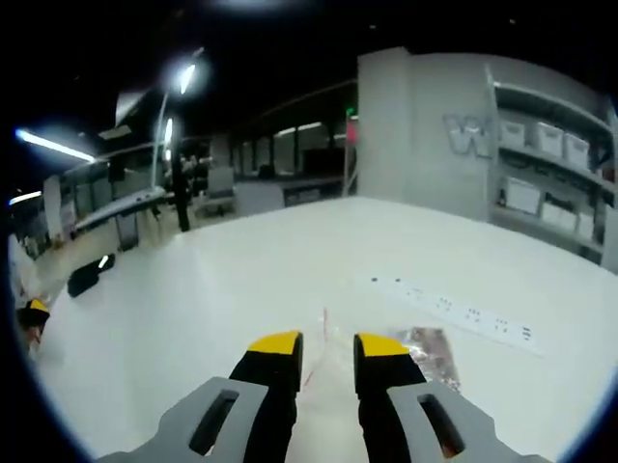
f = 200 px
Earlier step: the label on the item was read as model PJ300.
- From where this photo was taken, how far away is the spot at pixel [463, 329]? Answer in cm. Just the number.
= 17.6
- I need to know which of the point located at [241, 280] and the point located at [435, 355] is farther from the camera.
= point located at [241, 280]
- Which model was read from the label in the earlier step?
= PJ300
- The spot at pixel [456, 265] vs the spot at pixel [464, 151]: is the first one nearer the camera? (yes/no)
= Yes
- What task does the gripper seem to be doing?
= Handling a clear plastic-looking item on a table
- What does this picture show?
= A gripper with yellow-tipped black fingers reaches over a white table holding a white power strip and a clear plastic-looking item, with shelves and an office area behind.
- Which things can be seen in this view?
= Gripper, white table, power strip, clear plastic-looking item, shelves, bins, chairs, ceiling lights
